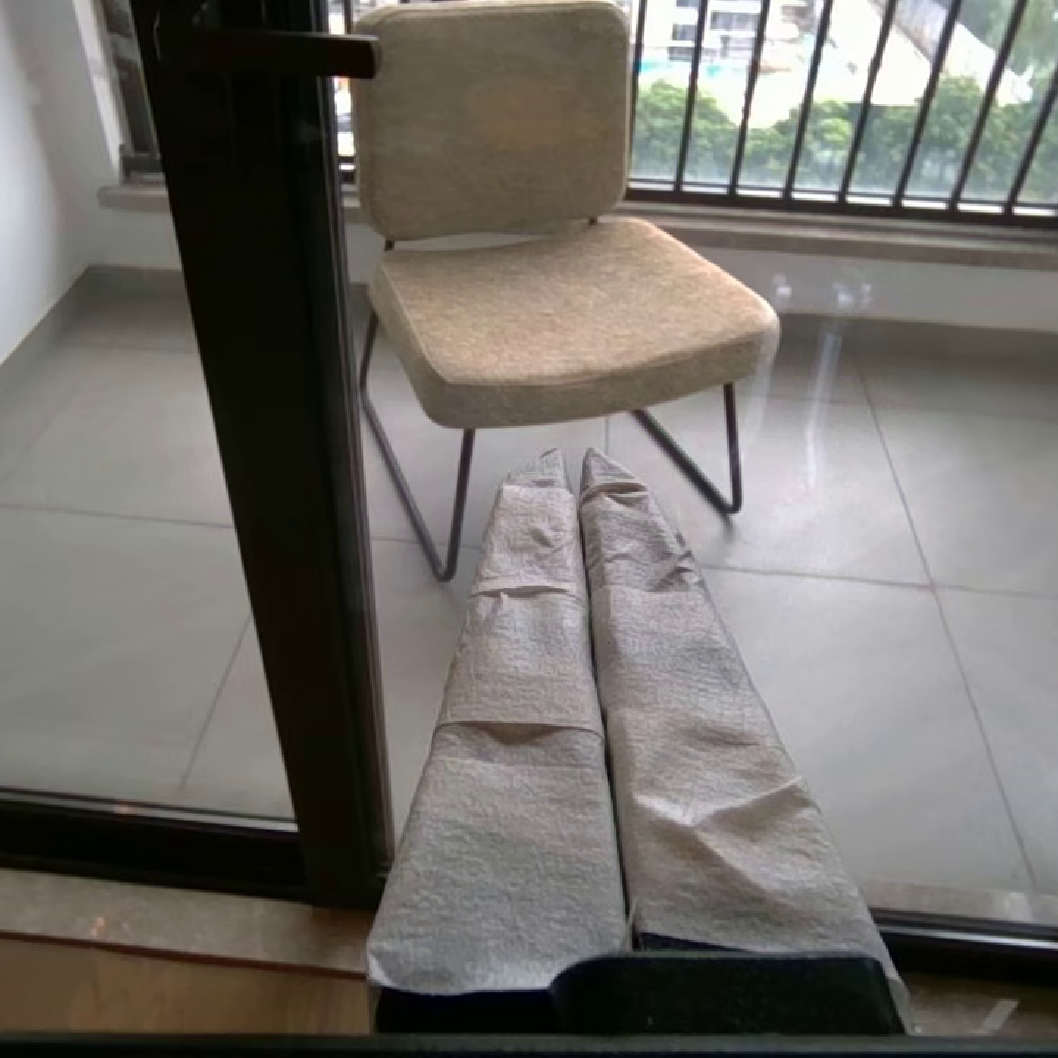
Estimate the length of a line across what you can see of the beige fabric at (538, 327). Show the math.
Physical size: about 62.6 cm
Opposite edges: (398, 347), (757, 296)
Size in the image = sqrt((757 - 398)^2 + (347 - 296)^2) = 363 px
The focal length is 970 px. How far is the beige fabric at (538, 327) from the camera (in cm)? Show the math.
Distance = focal length * physical size / size in the image = 970 * 62.6 / 363 = 167.3 cm
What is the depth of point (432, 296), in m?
1.662
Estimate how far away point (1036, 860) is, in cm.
134.8
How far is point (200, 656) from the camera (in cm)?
158.5
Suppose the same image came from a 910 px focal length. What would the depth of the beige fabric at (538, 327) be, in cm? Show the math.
Distance = focal length * physical size / size in the image = 910 * 62.6 / 363 = 156.9 cm
